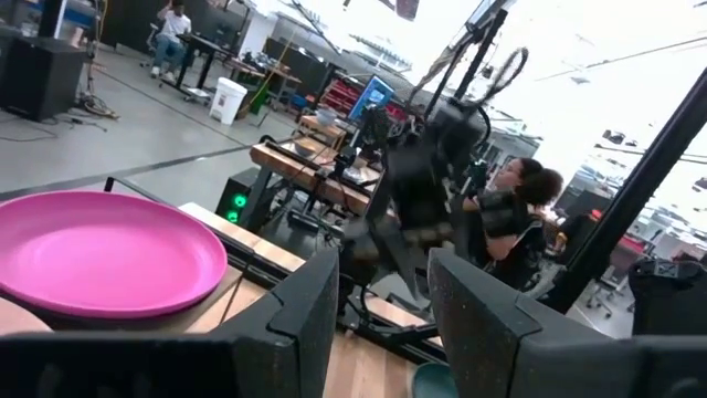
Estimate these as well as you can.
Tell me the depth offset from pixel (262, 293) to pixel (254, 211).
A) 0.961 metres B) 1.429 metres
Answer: B) 1.429 metres
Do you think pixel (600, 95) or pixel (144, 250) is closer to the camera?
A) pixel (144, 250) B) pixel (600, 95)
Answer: A) pixel (144, 250)
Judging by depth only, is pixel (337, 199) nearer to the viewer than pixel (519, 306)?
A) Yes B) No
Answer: B) No
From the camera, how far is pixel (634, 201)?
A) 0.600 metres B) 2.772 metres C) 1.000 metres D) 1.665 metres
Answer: A) 0.600 metres
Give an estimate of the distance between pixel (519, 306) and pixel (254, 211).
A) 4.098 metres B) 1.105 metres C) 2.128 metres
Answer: C) 2.128 metres
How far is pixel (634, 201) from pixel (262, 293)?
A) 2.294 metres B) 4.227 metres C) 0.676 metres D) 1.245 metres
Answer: C) 0.676 metres
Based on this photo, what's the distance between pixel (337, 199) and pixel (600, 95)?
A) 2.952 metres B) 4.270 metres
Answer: B) 4.270 metres
